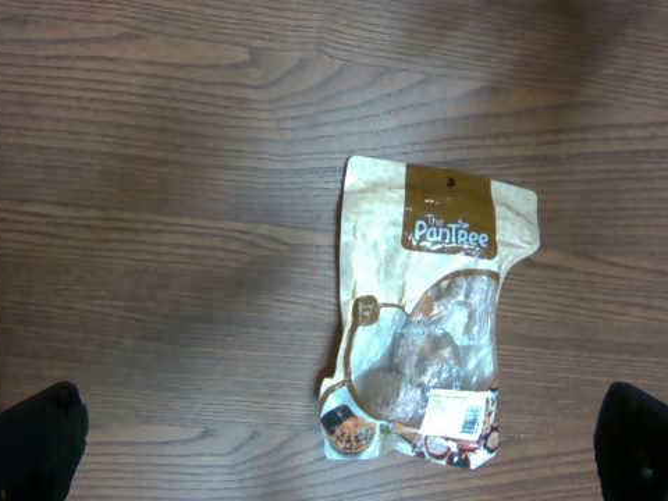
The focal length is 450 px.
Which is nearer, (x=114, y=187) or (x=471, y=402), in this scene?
(x=114, y=187)

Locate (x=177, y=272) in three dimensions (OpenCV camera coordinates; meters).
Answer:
(-0.115, 0.016, 0.326)

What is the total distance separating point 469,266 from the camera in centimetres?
33.1

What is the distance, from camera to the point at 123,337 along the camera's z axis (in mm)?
326

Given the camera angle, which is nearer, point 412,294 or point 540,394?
point 412,294

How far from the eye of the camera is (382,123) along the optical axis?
0.335 metres

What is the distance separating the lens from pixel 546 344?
1.252 feet

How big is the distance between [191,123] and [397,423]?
0.867 feet

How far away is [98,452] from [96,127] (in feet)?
0.794

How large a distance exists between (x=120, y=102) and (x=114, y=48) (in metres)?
0.036

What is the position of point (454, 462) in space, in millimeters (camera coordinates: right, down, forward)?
(94, 167, 358)

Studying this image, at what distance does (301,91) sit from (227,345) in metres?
0.195

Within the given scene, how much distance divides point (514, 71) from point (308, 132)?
0.537 ft

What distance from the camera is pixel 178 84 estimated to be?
309 mm

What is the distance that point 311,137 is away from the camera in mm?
328

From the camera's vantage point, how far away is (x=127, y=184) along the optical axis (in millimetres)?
312

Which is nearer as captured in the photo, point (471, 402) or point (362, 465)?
point (471, 402)

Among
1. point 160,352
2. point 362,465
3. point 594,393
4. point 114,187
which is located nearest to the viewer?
point 114,187

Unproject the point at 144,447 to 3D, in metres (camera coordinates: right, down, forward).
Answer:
(-0.146, 0.152, 0.340)

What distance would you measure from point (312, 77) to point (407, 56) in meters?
0.071

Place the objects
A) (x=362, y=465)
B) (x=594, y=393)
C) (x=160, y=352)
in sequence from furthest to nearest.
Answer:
(x=594, y=393)
(x=362, y=465)
(x=160, y=352)

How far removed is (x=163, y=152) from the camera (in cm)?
31.3

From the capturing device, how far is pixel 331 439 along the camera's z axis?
336mm
